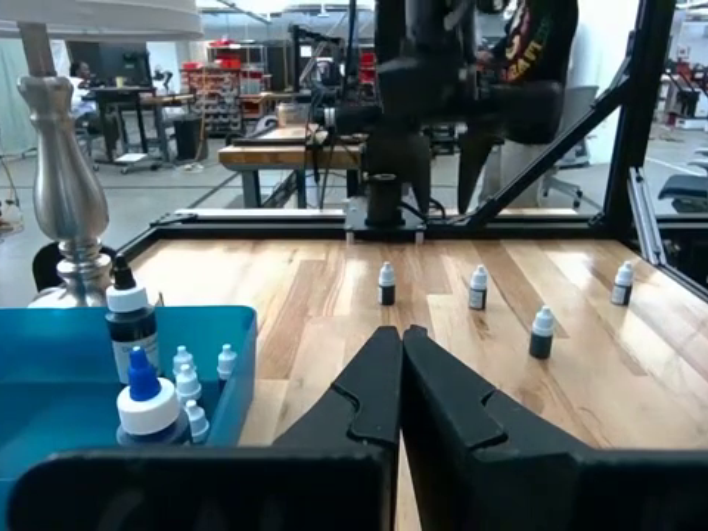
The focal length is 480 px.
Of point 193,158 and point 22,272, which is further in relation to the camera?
point 193,158

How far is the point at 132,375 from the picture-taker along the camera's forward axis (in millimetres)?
231

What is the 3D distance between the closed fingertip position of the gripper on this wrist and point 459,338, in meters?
0.389

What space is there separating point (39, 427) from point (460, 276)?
19.33 inches

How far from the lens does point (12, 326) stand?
413mm

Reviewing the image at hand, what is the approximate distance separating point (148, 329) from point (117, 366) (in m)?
0.050

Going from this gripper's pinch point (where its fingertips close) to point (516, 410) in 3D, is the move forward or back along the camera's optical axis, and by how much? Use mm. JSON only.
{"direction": "back", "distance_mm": 42}

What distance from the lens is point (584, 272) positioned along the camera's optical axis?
656mm

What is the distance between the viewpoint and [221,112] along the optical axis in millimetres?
4927

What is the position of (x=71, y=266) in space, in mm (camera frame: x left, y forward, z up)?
(275, 468, -1)

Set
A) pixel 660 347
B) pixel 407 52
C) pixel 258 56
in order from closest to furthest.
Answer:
pixel 407 52
pixel 660 347
pixel 258 56

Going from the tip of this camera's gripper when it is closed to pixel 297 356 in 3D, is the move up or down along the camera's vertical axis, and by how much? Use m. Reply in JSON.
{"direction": "down", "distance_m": 0.068}

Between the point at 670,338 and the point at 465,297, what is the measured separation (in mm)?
217

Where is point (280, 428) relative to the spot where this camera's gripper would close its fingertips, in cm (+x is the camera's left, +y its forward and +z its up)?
(6.7, 25.2, -10.3)

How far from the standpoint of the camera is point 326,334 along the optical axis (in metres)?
0.506

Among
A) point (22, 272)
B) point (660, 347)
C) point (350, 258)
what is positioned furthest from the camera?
point (22, 272)

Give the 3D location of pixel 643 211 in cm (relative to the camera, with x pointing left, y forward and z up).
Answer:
(-46.5, 75.4, 8.6)

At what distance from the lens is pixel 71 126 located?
456 millimetres

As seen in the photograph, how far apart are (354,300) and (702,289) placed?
0.430 metres

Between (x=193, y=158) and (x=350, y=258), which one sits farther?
(x=193, y=158)

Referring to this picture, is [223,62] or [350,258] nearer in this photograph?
[350,258]

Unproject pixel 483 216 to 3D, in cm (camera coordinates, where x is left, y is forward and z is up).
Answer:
(-22.5, 82.8, 8.6)

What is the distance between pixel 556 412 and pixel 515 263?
0.358m

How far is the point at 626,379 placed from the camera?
400 mm

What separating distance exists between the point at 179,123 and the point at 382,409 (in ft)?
17.782

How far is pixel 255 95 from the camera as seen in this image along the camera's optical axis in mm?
4653

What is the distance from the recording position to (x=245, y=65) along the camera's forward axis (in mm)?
4755
